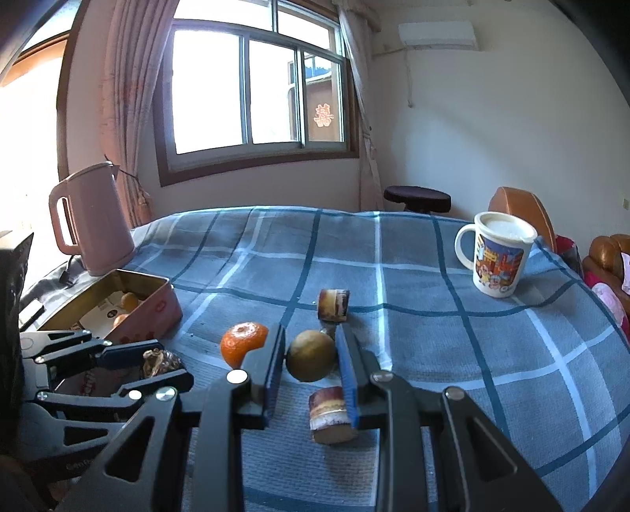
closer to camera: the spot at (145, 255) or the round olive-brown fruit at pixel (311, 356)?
The round olive-brown fruit at pixel (311, 356).
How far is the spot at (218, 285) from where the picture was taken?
~31.2 cm.
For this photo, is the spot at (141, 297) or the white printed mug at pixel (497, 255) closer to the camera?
The white printed mug at pixel (497, 255).
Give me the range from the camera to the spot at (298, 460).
~12.2 cm.
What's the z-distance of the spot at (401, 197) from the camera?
~185.5 cm.
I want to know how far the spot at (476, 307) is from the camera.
~24.8 cm.
